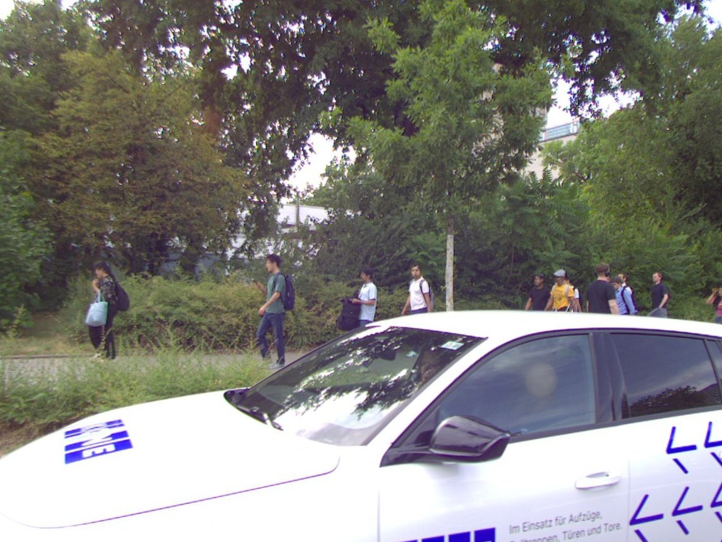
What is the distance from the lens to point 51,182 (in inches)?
912

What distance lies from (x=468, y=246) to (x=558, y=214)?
233 cm

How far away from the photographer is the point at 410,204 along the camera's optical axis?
738 cm

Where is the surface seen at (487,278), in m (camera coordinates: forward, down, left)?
(15.14, 0.20, -3.08)

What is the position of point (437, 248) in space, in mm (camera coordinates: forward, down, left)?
(14152, -470, -1740)

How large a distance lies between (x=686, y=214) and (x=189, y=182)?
18.3m

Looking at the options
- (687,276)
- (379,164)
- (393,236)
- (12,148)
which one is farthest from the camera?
(687,276)

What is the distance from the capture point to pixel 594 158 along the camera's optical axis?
155 ft

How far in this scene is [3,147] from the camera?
16.5m

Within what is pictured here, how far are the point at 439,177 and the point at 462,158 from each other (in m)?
0.44

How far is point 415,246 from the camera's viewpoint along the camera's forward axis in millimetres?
14218

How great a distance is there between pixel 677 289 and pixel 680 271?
1.36 m

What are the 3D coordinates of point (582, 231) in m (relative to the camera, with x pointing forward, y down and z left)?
(18.25, -1.10, -6.44)

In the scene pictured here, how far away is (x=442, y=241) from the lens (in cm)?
1405

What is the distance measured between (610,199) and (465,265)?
13610 mm

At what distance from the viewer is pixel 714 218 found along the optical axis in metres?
21.1

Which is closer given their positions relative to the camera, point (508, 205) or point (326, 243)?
point (326, 243)

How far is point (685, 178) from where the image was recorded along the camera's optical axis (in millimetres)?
22798

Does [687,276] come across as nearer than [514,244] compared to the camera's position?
No

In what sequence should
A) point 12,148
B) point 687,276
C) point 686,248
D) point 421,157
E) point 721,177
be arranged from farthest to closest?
point 721,177 > point 686,248 > point 687,276 > point 12,148 > point 421,157

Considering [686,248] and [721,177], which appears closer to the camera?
[686,248]

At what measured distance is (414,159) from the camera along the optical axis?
642 centimetres

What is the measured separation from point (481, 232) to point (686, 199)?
31.7 ft
